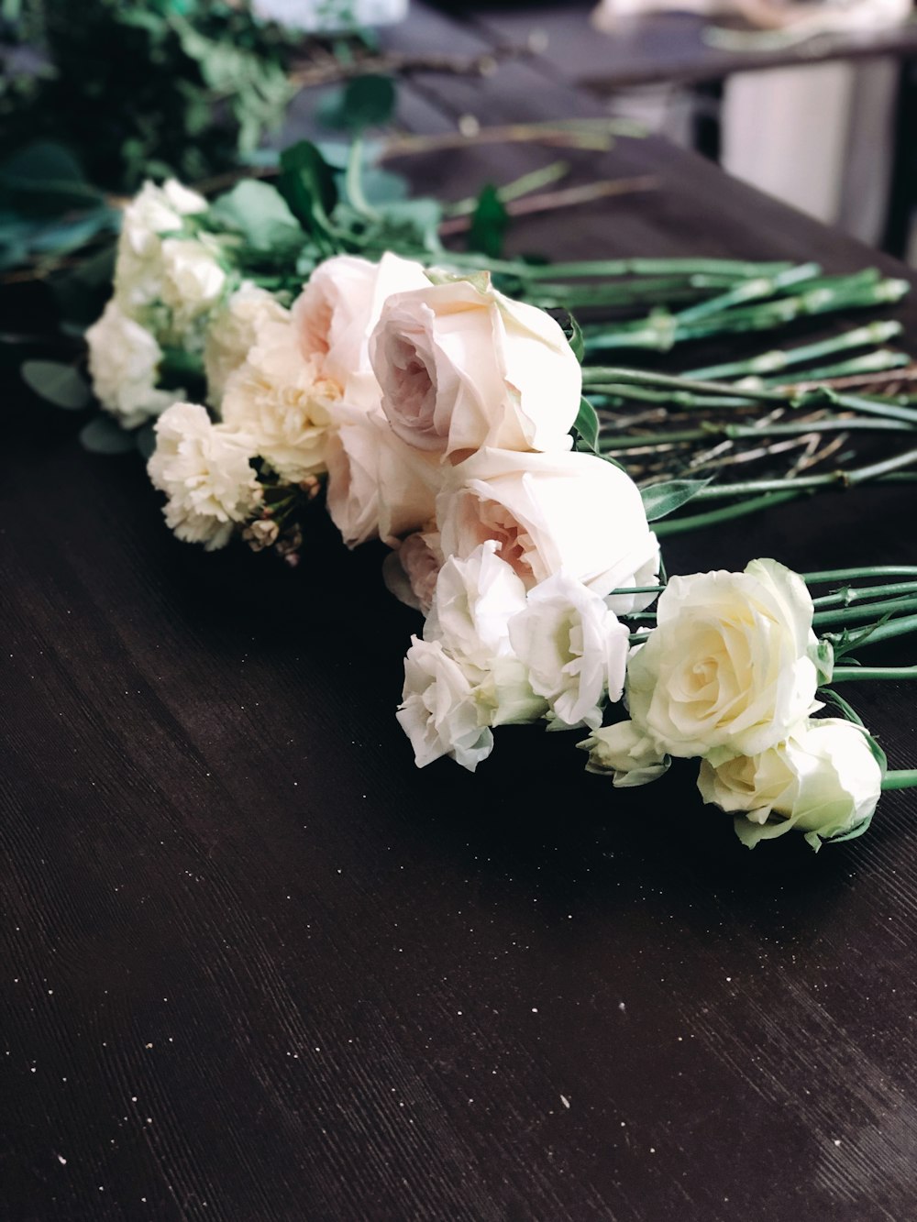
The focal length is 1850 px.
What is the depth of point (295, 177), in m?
0.886
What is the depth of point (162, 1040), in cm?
64.8
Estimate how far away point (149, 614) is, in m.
0.804
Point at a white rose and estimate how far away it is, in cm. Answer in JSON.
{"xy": [549, 518], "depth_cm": 68.6}
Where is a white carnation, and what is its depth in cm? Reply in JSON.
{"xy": [281, 403], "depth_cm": 78.7}
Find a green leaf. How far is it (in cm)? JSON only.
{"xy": [308, 186], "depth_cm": 89.1}
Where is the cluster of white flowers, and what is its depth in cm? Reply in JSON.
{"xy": [473, 518], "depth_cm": 71.3}
